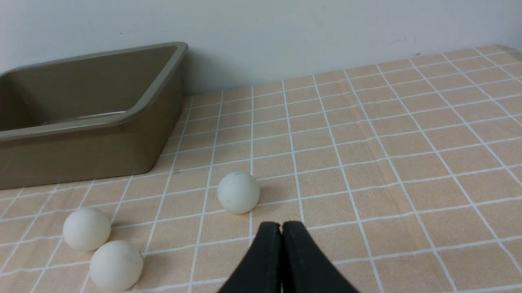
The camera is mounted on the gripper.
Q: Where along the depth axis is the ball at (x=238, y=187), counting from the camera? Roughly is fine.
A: 33 centimetres
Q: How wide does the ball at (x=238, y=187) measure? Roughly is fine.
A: 4 centimetres
